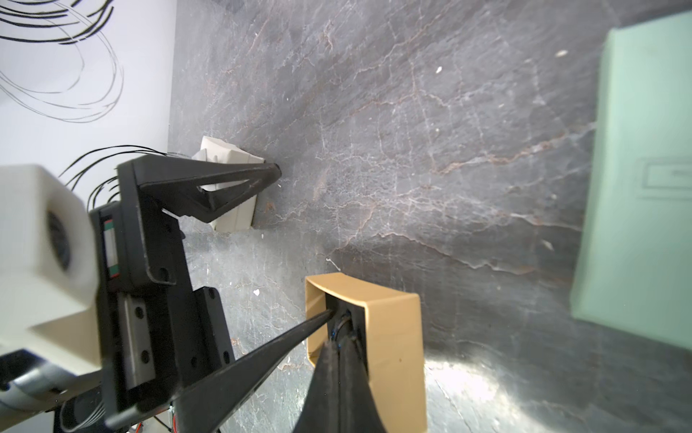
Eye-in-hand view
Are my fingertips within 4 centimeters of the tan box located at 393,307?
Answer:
Yes.
